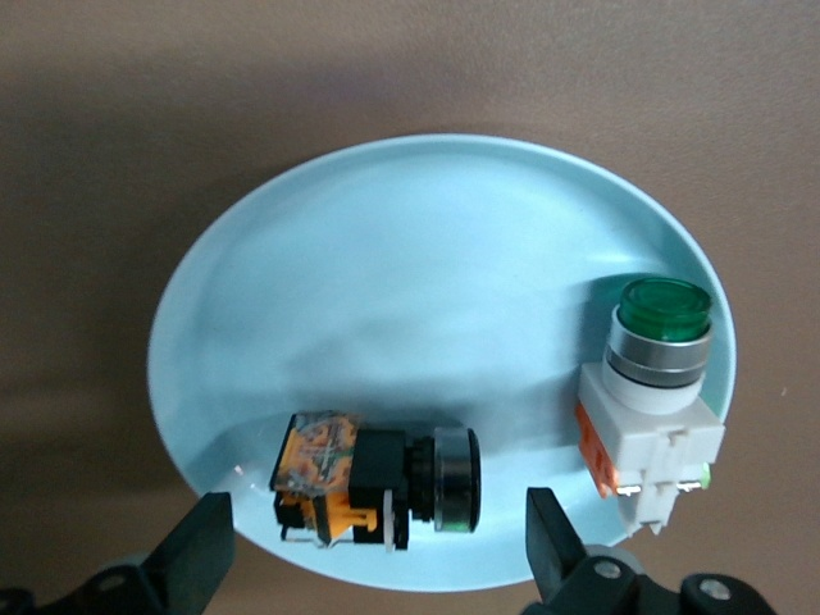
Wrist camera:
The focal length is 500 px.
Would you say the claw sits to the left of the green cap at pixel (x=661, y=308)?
Yes.
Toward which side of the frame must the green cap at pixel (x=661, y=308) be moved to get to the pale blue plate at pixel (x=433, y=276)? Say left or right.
Left.
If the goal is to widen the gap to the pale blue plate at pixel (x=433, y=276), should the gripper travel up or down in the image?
Down.
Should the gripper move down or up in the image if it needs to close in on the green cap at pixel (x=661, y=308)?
Up.
